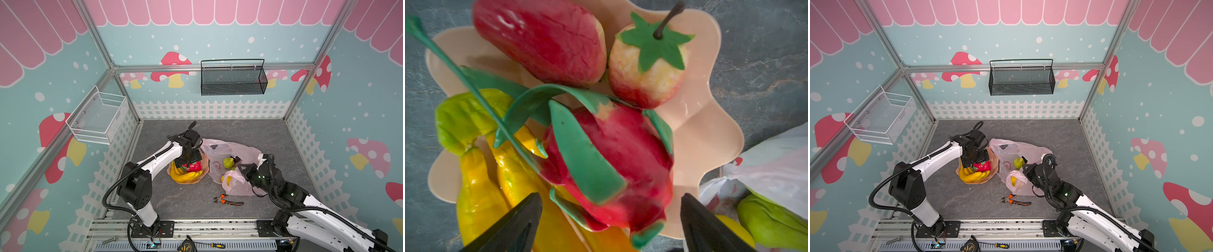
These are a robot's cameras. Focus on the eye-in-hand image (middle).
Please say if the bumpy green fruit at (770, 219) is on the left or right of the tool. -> right
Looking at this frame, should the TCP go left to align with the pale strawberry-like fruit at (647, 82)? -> no
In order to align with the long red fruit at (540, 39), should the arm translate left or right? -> left
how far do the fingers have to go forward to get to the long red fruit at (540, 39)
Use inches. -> about 0.8 in
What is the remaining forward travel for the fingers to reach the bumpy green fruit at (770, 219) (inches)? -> about 2.0 in
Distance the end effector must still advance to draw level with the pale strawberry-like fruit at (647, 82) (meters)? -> about 0.031 m
